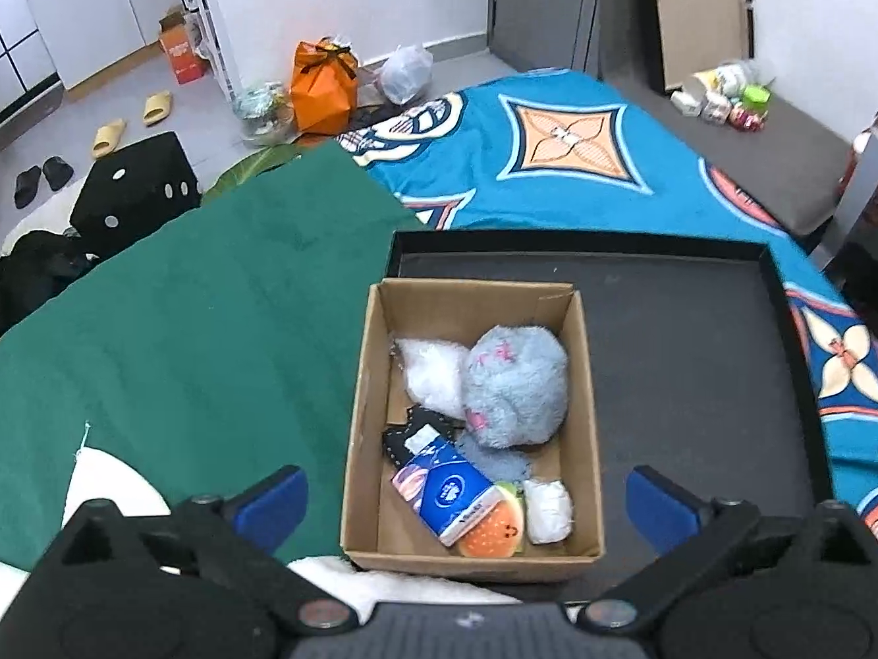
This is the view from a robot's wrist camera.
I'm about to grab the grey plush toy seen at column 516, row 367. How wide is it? Roughly 7.4 centimetres.
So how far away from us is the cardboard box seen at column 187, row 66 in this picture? That's 146.5 centimetres.
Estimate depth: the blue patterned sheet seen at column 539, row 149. It's about 57.5 centimetres away.
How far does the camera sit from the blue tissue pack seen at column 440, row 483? 31.7 centimetres.
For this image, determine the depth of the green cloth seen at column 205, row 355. Close to 43.7 centimetres.
